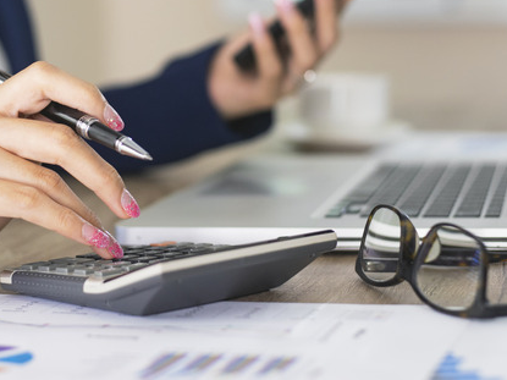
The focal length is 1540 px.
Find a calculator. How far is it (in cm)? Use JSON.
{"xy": [169, 274], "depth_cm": 74.4}
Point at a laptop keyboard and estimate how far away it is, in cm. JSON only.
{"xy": [429, 190], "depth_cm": 101.5}
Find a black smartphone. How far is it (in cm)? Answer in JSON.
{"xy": [309, 7], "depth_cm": 122.3}
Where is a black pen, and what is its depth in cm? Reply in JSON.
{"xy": [59, 111], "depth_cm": 83.7}
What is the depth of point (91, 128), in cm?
82.5
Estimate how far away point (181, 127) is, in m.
1.25
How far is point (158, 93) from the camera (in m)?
1.28
